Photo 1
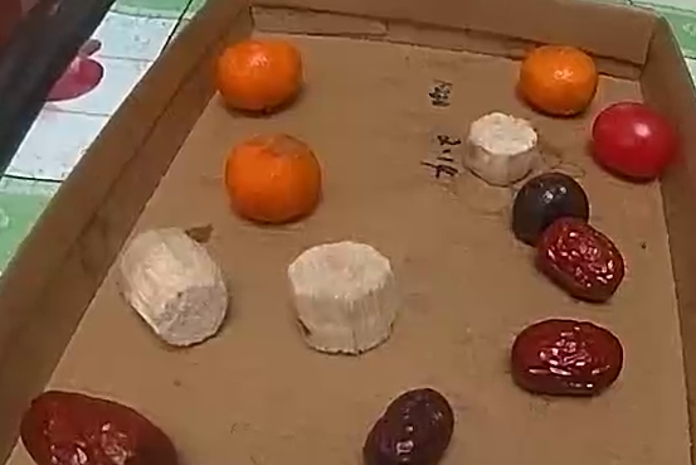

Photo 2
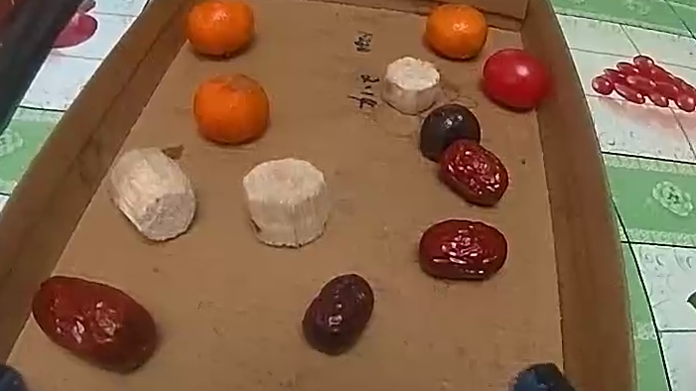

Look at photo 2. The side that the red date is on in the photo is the left.
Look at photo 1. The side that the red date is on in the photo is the left.
